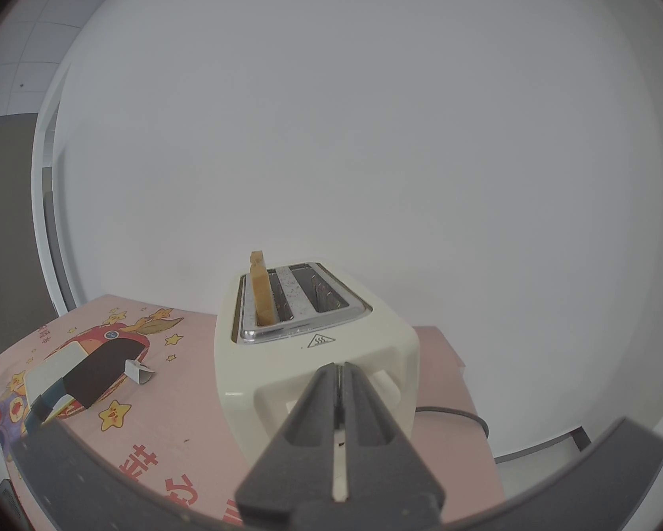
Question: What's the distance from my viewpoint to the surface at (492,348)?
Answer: 34.5 cm.

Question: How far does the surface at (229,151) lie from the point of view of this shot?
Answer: 33.6 cm.

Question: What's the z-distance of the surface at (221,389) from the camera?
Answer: 7.9 cm.

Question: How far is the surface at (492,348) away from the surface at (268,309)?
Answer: 45.7 cm.

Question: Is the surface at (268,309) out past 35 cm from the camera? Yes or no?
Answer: No.

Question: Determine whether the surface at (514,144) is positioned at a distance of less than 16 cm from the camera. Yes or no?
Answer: No.

